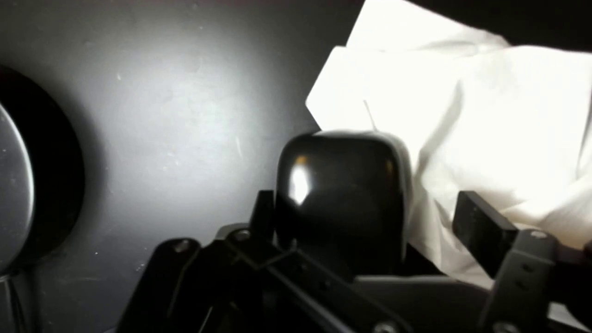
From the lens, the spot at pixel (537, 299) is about 8.0 cm away.
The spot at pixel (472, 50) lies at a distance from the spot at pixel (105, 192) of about 19.8 cm.
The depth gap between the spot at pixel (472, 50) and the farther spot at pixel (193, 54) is 2.8 cm.
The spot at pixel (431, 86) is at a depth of 14.7 cm.
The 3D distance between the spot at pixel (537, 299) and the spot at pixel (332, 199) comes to 7.3 cm.
